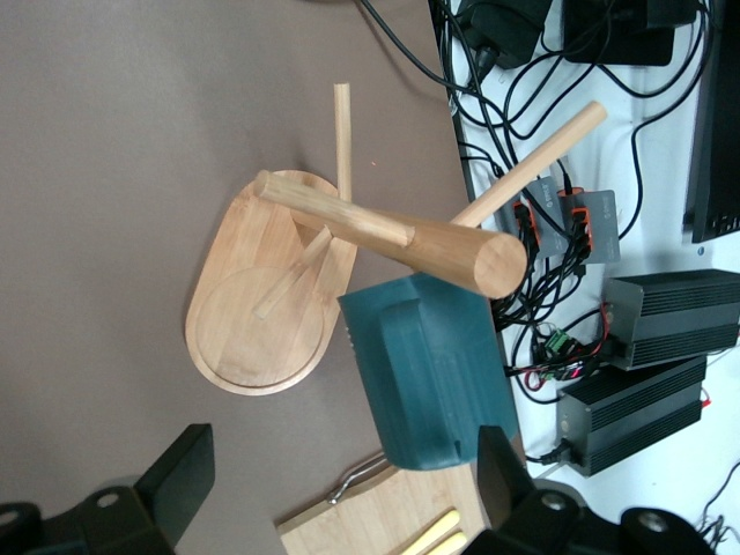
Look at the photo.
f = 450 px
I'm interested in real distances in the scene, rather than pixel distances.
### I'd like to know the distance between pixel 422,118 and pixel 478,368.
0.312 m

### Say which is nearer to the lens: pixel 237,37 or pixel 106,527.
Pixel 106,527

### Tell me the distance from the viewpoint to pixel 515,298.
0.541 m

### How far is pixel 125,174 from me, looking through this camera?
0.359 m

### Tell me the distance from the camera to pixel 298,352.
0.444 m

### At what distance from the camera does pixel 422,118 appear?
0.454 m

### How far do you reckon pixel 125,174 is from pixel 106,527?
0.330 m

